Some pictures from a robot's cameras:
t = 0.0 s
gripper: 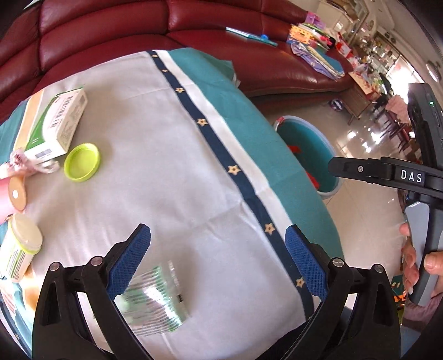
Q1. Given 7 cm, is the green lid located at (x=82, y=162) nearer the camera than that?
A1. No

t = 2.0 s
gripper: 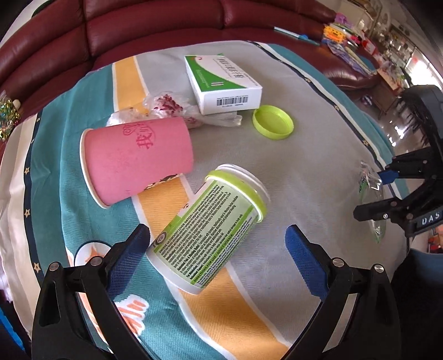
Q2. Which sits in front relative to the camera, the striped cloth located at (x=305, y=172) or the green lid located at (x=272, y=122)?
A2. The striped cloth

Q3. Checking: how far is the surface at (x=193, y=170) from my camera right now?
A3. 17.1 cm

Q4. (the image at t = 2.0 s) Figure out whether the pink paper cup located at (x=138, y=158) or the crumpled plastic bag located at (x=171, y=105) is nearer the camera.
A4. The pink paper cup

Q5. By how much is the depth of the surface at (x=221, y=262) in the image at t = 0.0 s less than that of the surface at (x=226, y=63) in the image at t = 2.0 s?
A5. 4.0 cm

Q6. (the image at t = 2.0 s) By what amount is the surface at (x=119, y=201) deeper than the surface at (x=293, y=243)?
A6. 5.2 cm

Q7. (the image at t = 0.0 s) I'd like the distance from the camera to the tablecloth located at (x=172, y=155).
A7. 21.5 cm

